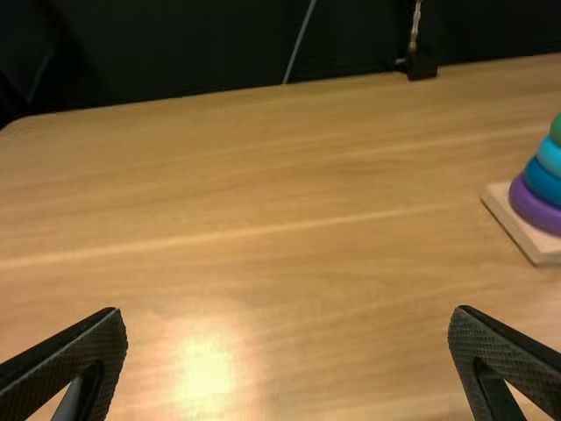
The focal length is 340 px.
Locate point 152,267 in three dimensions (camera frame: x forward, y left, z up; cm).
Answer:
(29.2, 11.1, -5.1)

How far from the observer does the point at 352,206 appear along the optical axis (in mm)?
331

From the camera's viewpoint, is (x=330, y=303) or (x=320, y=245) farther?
(x=320, y=245)

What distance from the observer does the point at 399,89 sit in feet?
1.741

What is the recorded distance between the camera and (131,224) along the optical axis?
1.112ft

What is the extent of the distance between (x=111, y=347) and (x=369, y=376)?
17.7cm

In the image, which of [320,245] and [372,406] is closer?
[372,406]

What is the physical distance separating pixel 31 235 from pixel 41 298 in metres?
0.095

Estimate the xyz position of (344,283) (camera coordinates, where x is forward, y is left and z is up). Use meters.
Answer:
(0.263, -0.047, -0.057)

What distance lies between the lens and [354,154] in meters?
0.400

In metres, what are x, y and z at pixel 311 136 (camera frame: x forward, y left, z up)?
(0.442, -0.036, 0.093)

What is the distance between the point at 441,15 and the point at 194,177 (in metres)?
0.576

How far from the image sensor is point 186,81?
63.7 cm

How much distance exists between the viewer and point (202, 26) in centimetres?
58.9

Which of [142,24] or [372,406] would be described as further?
[142,24]

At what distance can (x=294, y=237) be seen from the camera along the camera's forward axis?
307 millimetres

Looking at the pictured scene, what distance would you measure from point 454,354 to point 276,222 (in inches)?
9.77

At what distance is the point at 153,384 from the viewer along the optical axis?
21.6 cm

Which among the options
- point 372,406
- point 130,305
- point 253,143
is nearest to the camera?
point 372,406

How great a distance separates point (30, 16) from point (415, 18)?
0.619 m

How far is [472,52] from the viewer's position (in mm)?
683

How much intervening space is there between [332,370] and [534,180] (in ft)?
0.662

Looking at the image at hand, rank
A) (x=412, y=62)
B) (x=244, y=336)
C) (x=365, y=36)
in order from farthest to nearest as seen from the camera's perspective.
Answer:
(x=365, y=36)
(x=412, y=62)
(x=244, y=336)
